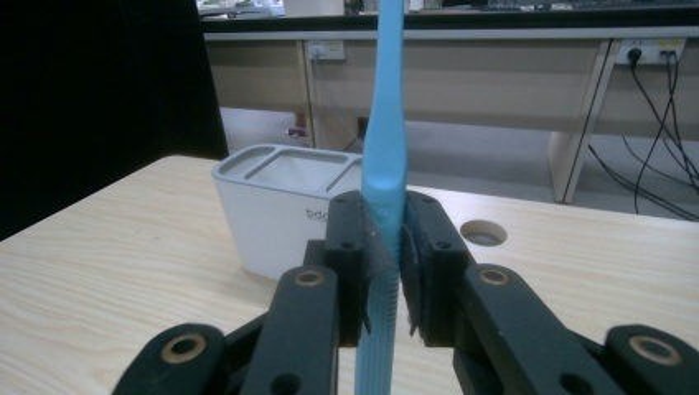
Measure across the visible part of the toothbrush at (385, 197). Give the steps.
Real size ≈ 1.1 cm
Edges: (364, 196), (405, 198)
Size in pixels = √((405 - 364)² + (198 - 196)²) = 41 px
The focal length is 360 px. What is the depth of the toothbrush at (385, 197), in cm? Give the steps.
Distance from the camera = focal length · real size / size in pixels = 360 · 1.1 / 41 = 9.7 cm
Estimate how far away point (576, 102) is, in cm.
135.1
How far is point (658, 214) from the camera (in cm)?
144.8
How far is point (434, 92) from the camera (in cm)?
149.2
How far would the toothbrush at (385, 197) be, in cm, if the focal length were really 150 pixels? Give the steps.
Distance from the camera = focal length · real size / size in pixels = 150 · 1.1 / 41 = 4.0 cm
